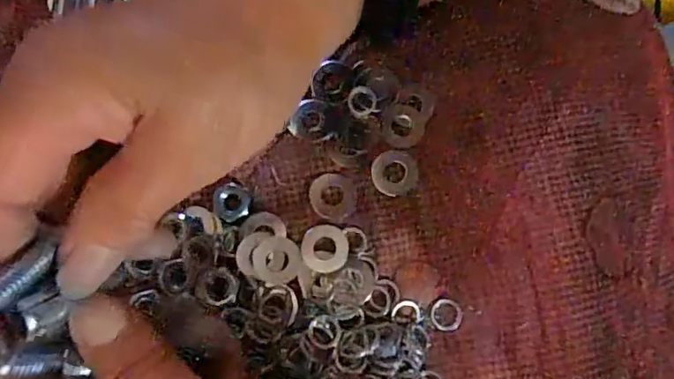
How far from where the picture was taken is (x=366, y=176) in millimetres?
247

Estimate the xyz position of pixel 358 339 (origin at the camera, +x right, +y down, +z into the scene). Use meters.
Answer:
(0.009, 0.065, 0.228)

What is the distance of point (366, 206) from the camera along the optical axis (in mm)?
244

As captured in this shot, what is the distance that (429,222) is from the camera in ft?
0.803

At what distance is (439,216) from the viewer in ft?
0.805

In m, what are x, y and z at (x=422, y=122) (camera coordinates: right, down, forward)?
(0.041, -0.032, 0.253)

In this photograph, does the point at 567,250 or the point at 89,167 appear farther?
the point at 567,250

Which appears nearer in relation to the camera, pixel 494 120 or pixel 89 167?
pixel 89 167

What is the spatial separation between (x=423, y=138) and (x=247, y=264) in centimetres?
10.1

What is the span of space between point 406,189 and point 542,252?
0.226ft

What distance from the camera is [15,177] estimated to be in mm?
146

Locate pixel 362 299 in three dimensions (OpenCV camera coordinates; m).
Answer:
(0.011, 0.048, 0.234)

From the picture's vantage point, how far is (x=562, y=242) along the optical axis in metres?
0.244

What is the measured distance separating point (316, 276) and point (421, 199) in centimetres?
6.0

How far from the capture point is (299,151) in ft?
0.824

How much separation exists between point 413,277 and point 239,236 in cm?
8.1

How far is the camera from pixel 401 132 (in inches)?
9.91

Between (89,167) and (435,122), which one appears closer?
(89,167)

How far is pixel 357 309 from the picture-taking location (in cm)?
23.1

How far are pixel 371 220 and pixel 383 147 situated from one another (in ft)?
0.116

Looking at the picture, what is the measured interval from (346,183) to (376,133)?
0.092 feet
